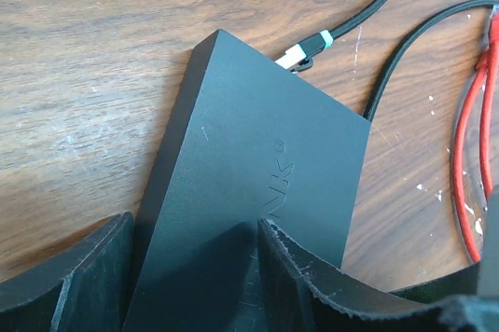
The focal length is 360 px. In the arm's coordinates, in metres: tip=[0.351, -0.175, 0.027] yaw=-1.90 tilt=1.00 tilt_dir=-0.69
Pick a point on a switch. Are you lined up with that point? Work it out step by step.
Switch: pixel (258, 174)
Going straight down, the gripper lands at: (196, 226)
Offset right in the image ≈ 0.025 m
Offset up in the image ≈ 0.021 m
Image right, in the arm's axes = (cos(yaw), sin(yaw)) = (cos(-1.90), sin(-1.90)) = (-0.323, -0.946)
Image up, in the arm's axes = (-sin(yaw), cos(yaw)) = (0.946, -0.323)
Move = offset right · image right + offset up · image up = 0.025 · (-0.323, -0.946) + 0.021 · (0.946, -0.323) = (0.012, -0.030) m
Target = tip + move = (0.351, -0.175) + (0.012, -0.030) = (0.363, -0.205) m
Length of the move = √(0.012² + (-0.030)²) = 0.032 m
Lined up (within 0.02 m)? 0.032 ≥ 0.02, so no
